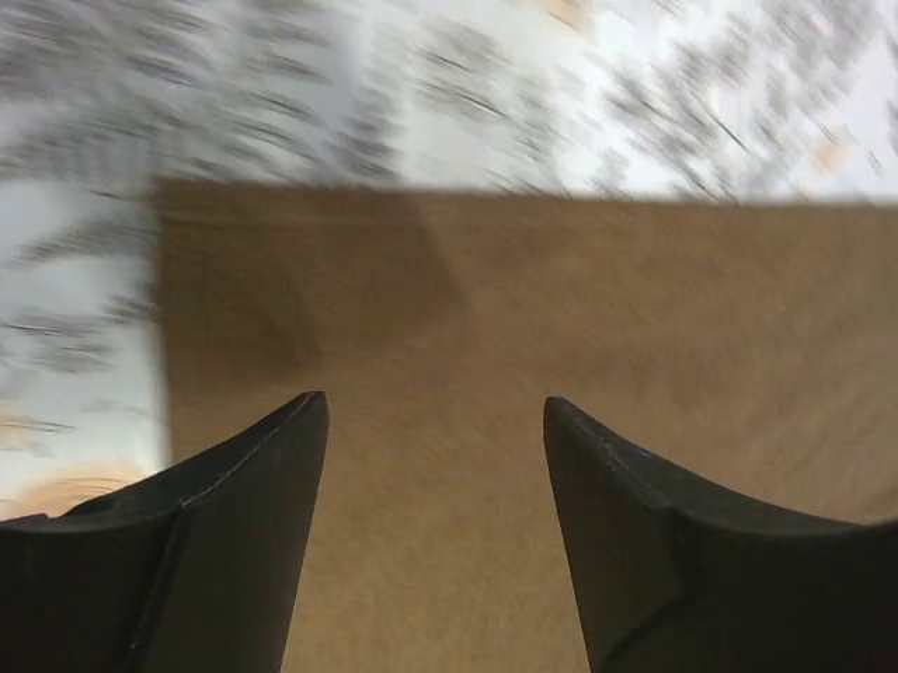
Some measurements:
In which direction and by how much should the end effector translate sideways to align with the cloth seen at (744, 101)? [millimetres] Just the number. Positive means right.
104

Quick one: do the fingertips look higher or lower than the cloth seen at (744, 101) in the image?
lower

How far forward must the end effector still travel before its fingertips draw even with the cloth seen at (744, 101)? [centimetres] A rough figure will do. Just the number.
10

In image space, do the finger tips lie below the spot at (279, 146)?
yes

